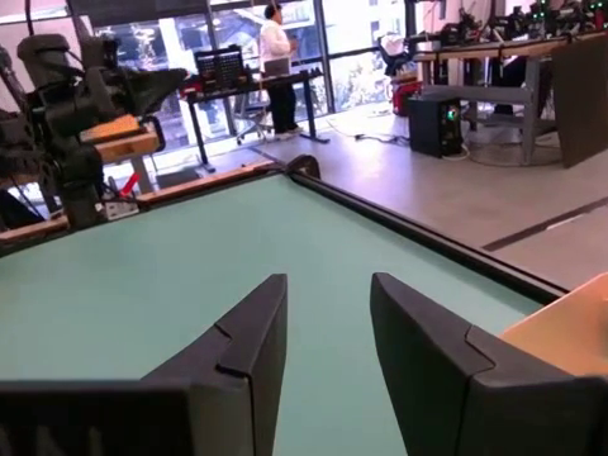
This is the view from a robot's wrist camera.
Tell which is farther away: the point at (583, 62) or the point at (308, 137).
point at (308, 137)
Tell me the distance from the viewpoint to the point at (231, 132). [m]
3.57
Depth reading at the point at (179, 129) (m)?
3.36
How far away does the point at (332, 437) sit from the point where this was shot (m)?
0.25
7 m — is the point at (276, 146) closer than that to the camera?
yes
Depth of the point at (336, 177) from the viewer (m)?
2.99
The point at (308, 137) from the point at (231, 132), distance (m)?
0.72
